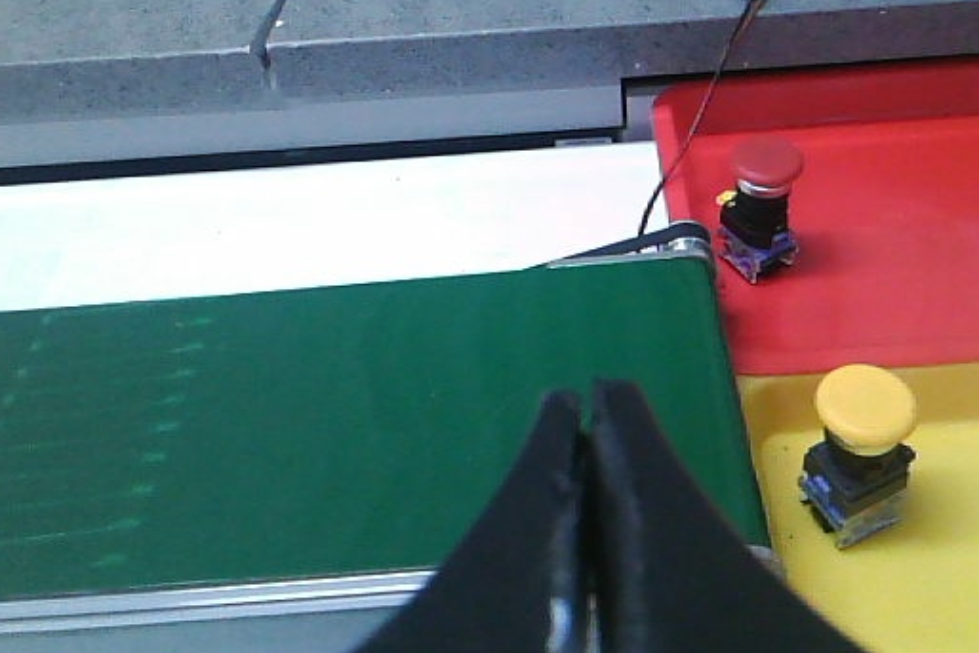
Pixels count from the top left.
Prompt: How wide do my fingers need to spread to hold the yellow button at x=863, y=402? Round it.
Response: About 4 centimetres.

